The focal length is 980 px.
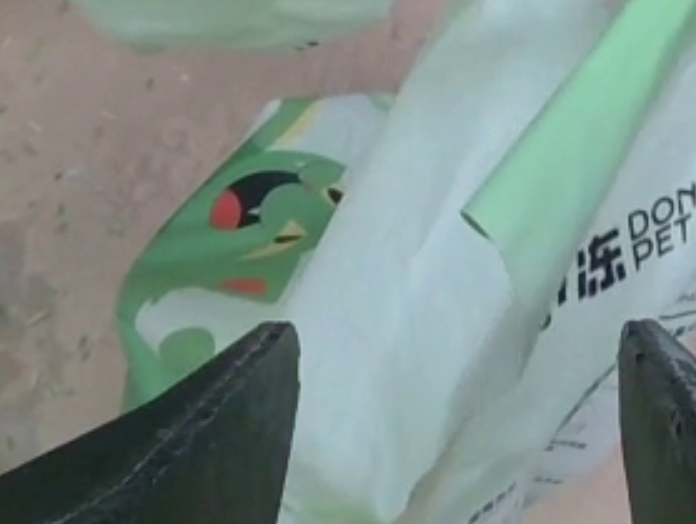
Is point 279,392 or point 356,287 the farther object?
point 356,287

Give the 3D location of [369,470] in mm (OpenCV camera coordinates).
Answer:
(5, 40, 197)

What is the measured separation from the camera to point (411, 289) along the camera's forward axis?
0.20m

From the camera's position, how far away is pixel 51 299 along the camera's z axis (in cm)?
41.4

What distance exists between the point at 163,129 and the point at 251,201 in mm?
122

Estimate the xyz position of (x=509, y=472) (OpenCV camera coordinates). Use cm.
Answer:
(3.6, 4.6, 21.7)

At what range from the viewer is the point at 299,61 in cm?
46.4

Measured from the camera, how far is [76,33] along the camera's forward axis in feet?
1.48

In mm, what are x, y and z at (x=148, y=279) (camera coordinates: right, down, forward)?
(-60, 5, 314)

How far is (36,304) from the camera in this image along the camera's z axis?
0.41m

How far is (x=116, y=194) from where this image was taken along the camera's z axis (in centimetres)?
43.1

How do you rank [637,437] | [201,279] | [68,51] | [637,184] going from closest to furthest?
[637,437] < [637,184] < [201,279] < [68,51]

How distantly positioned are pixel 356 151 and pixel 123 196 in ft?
0.42

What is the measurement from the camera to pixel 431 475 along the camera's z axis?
0.20 meters

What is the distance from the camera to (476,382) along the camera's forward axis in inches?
7.42

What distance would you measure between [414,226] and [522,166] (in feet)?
0.27

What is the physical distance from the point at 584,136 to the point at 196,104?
1.102 feet

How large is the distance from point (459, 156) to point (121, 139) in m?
0.26

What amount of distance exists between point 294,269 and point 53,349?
15.4 cm

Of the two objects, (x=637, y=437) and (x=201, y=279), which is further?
(x=201, y=279)

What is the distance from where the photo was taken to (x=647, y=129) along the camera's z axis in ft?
0.67

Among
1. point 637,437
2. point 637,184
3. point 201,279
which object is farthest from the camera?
point 201,279
